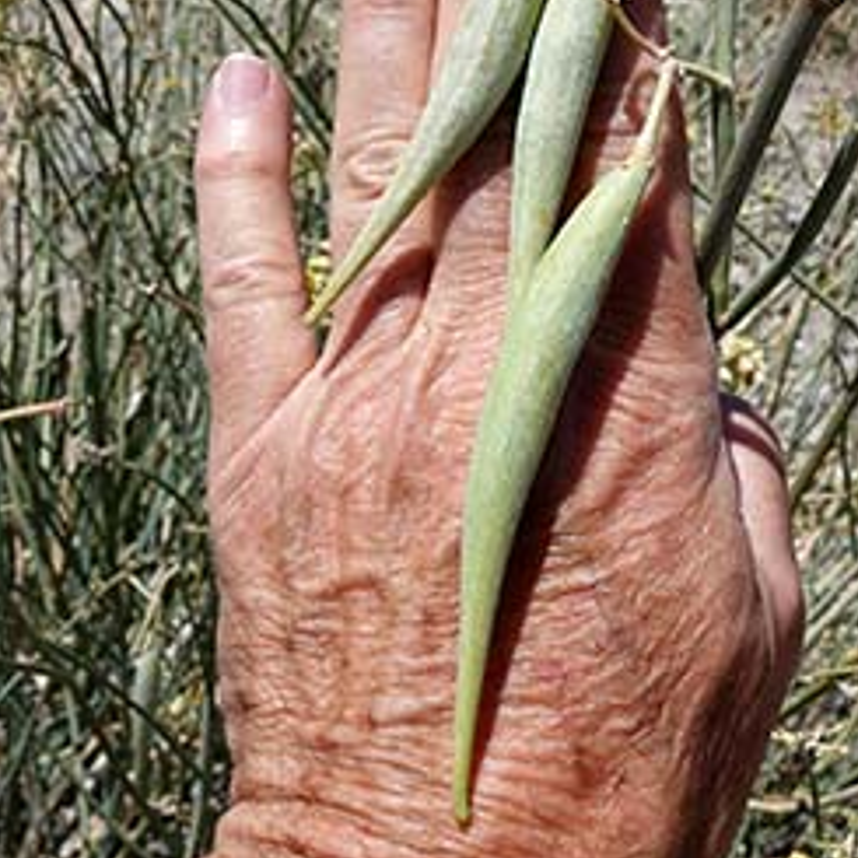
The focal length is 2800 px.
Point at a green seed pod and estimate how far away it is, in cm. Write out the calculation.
Position in the image: (530, 414)
Opposite edges: (460, 821), (663, 78)
Apparent size = sqrt((663 - 460)^2 + (821 - 78)^2) = 770 px
True size: about 12.8 cm
Distance from the camera = focal length * true size / apparent size = 2800 * 12.8 / 770 = 46.5 cm
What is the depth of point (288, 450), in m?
0.531
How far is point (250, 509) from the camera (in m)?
0.538
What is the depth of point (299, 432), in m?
0.529
